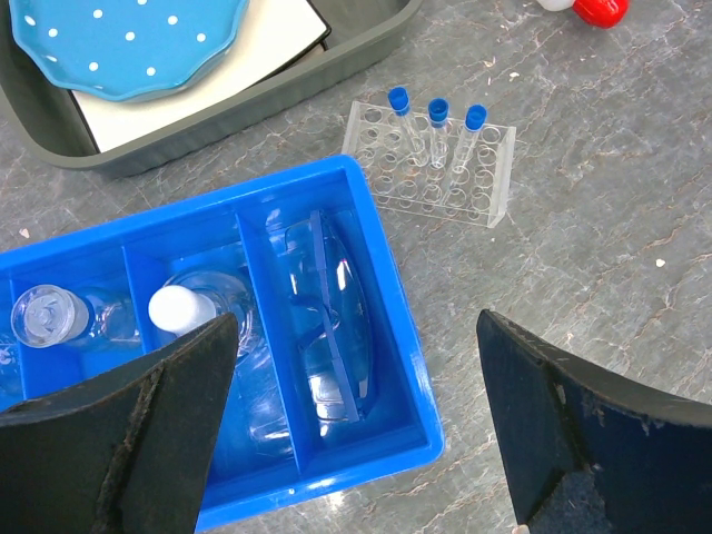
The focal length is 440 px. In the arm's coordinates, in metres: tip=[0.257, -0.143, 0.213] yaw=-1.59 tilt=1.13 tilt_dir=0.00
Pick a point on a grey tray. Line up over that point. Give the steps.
Grey tray: pixel (50, 127)
Going straight down, the gripper lands at: (370, 353)
Error right in the image ≈ -0.261 m
Error up in the image ≈ 0.182 m
Image right, in the arm's axes = (cos(yaw), sin(yaw)) = (cos(-1.59), sin(-1.59)) = (-0.019, -1.000)
Image up, in the arm's axes = (-sin(yaw), cos(yaw)) = (1.000, -0.019)
Move = error right × image right + error up × image up = -0.261 × (-0.019, -1.000) + 0.182 × (1.000, -0.019) = (0.187, 0.258) m
Target = tip + move = (0.257, -0.143) + (0.187, 0.258) = (0.444, 0.115) m
Length of the move = √(0.187² + 0.258²) = 0.319 m
Lined up before the move (within 0.02 m)? 0.319 ≥ 0.02, so no
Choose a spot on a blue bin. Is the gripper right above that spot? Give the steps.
Blue bin: pixel (230, 228)
Going straight down, the gripper lands at: (370, 353)
Error right in the image ≈ -0.103 m
Error up in the image ≈ 0.091 m
Image right, in the arm's axes = (cos(yaw), sin(yaw)) = (cos(-1.59), sin(-1.59)) = (-0.019, -1.000)
Image up, in the arm's axes = (-sin(yaw), cos(yaw)) = (1.000, -0.019)
Move = error right × image right + error up × image up = -0.103 × (-0.019, -1.000) + 0.091 × (1.000, -0.019) = (0.093, 0.101) m
Target = tip + move = (0.257, -0.143) + (0.093, 0.101) = (0.350, -0.042) m
Length of the move = √(0.093² + 0.101²) = 0.137 m
Lined up (within 0.02 m)? 0.137 ≥ 0.02, so no
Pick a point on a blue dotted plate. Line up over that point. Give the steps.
Blue dotted plate: pixel (117, 50)
Going straight down, the gripper lands at: (370, 353)
Error right in the image ≈ -0.202 m
Error up in the image ≈ 0.239 m
Image right, in the arm's axes = (cos(yaw), sin(yaw)) = (cos(-1.59), sin(-1.59)) = (-0.019, -1.000)
Image up, in the arm's axes = (-sin(yaw), cos(yaw)) = (1.000, -0.019)
Move = error right × image right + error up × image up = -0.202 × (-0.019, -1.000) + 0.239 × (1.000, -0.019) = (0.243, 0.197) m
Target = tip + move = (0.257, -0.143) + (0.243, 0.197) = (0.500, 0.054) m
Length of the move = √(0.243² + 0.197²) = 0.313 m
Lined up before the move (within 0.02 m)? 0.313 ≥ 0.02, so no
